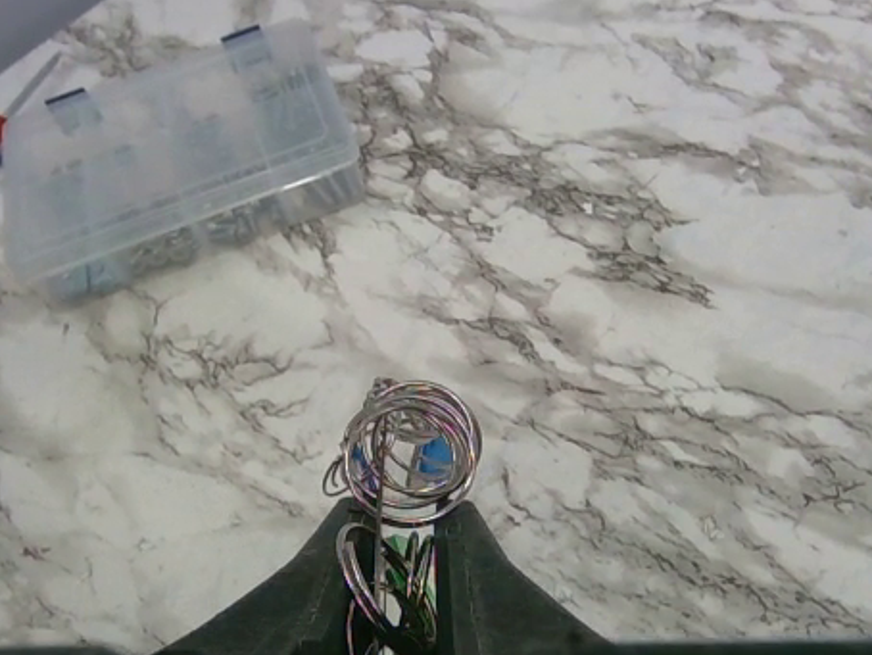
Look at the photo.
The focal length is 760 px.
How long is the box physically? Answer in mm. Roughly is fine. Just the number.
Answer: 198
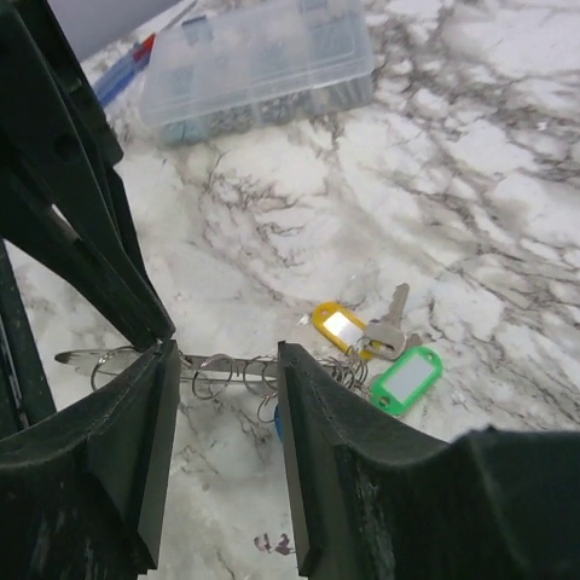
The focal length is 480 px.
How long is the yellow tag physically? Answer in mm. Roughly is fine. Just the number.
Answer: 35
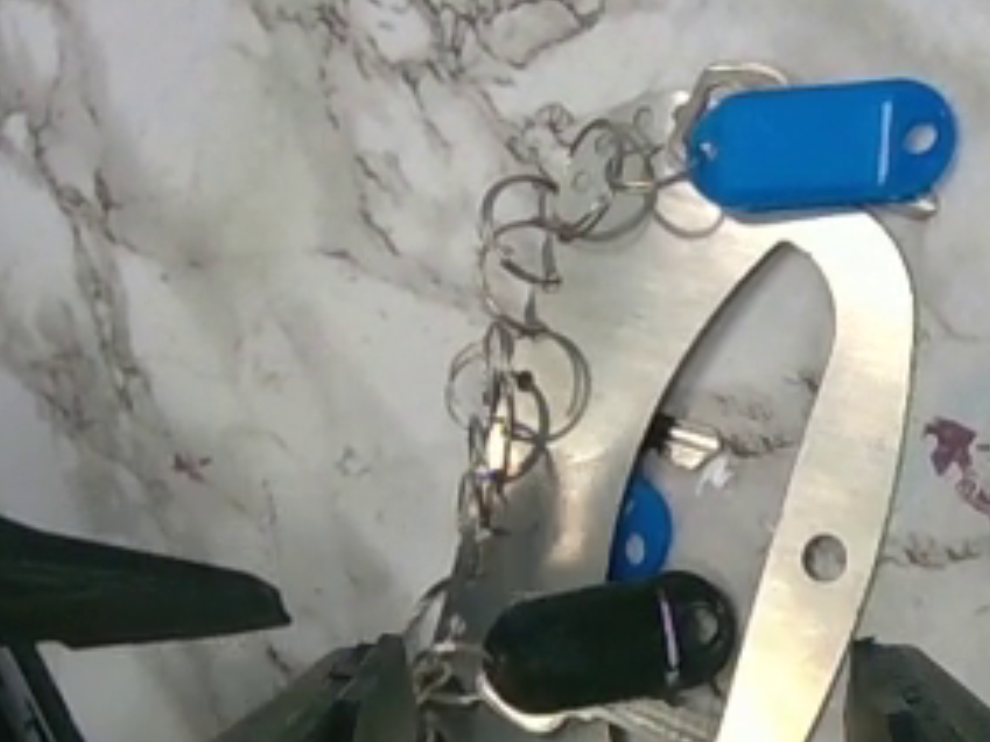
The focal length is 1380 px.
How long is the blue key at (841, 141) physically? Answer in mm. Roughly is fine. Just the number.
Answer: 48
